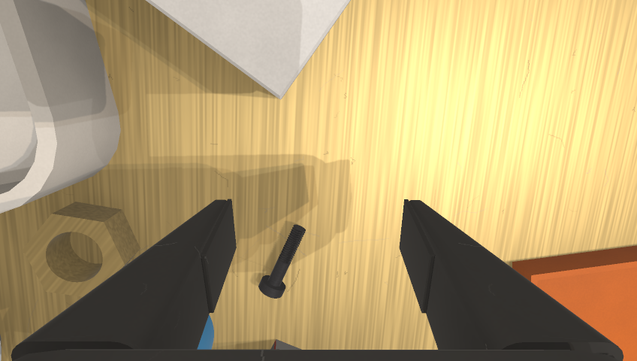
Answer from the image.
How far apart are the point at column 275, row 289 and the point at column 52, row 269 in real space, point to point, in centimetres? ~8.6 cm
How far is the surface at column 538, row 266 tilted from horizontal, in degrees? ~90 deg
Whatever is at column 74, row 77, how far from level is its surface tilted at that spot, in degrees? ~90 deg
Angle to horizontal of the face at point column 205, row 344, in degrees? ~88 deg
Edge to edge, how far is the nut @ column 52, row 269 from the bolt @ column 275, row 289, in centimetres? ~5.3 cm
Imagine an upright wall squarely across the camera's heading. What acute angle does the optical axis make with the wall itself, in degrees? ~13 deg
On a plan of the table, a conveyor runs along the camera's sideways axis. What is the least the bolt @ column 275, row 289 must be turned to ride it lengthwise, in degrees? ~65 deg
